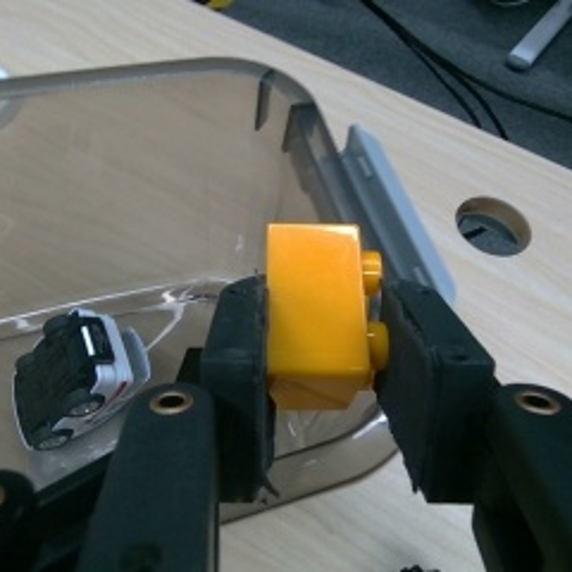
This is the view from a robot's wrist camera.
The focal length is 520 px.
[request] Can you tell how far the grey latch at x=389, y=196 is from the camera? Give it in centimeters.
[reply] 18.3
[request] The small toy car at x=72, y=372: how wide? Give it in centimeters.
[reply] 4.5
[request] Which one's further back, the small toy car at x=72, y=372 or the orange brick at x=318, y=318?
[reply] small toy car
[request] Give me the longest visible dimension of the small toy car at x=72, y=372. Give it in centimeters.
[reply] 6.4
